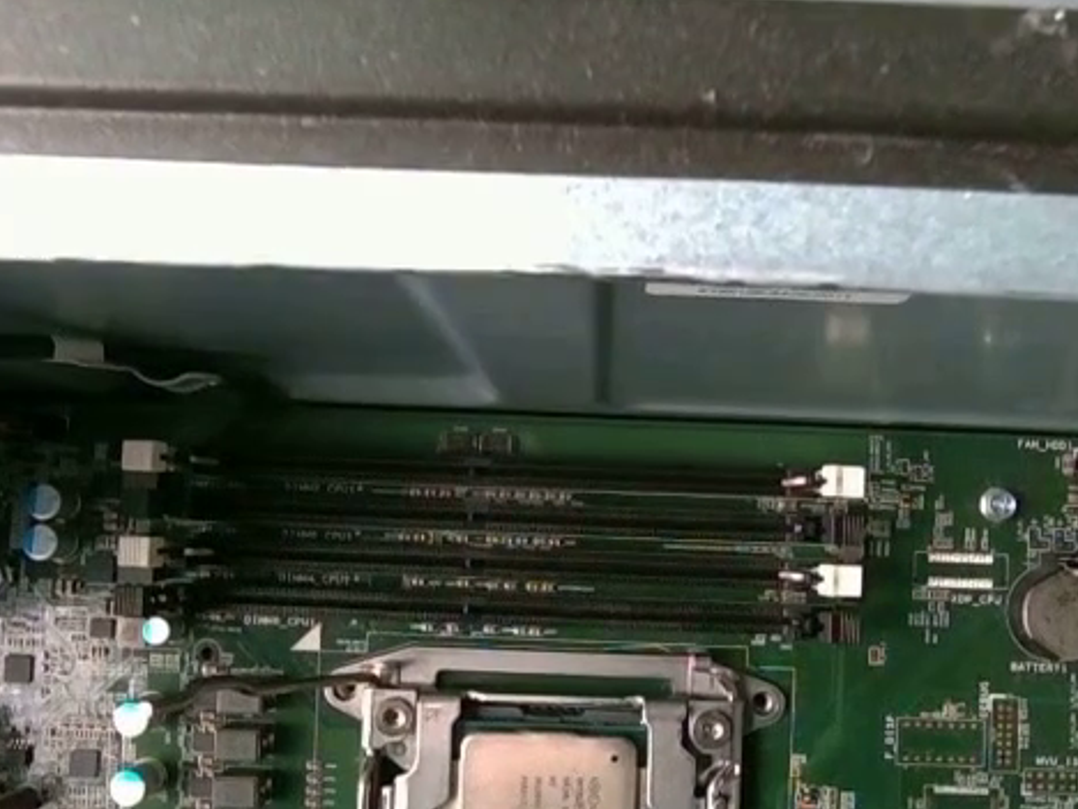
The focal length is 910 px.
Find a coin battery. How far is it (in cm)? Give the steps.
Location: (1065, 607)
Endpoints: (1049, 656), (1074, 556)
Apparent span = sqrt((1074 - 1049)**2 + (656 - 556)**2) = 103 px
Actual span ~ 2.3 cm
Distance = focal length * actual span / apparent span = 910 * 2.3 / 103 = 20.3 cm
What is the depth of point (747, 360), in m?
0.14
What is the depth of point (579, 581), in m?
0.20
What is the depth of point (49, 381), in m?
0.19
